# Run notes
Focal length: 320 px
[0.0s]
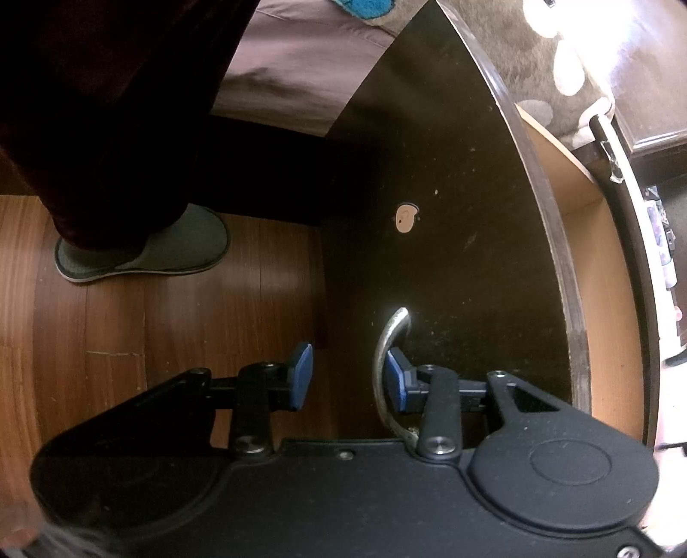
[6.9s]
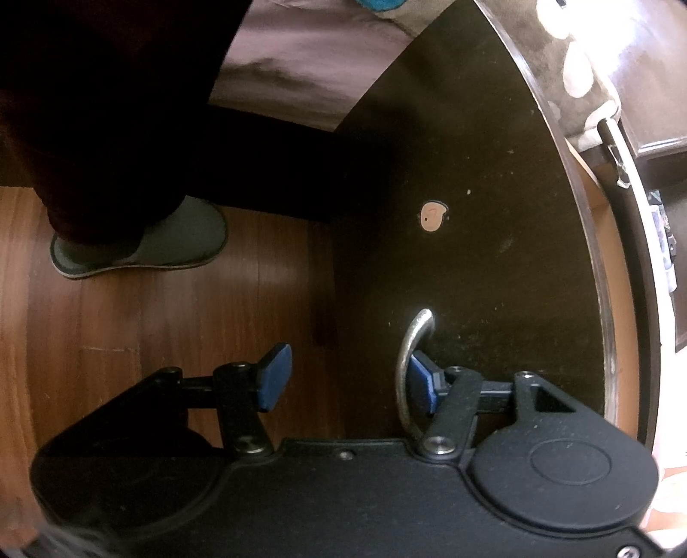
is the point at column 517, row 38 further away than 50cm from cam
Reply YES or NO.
NO

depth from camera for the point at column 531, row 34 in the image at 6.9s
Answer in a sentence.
I'd say 21.3cm.

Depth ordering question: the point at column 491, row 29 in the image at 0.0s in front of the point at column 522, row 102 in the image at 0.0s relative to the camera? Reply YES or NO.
YES

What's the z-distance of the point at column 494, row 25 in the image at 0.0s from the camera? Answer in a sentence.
I'd estimate 21.7cm.

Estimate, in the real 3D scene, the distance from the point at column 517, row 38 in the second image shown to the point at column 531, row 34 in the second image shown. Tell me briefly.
Approximately 1.9cm.

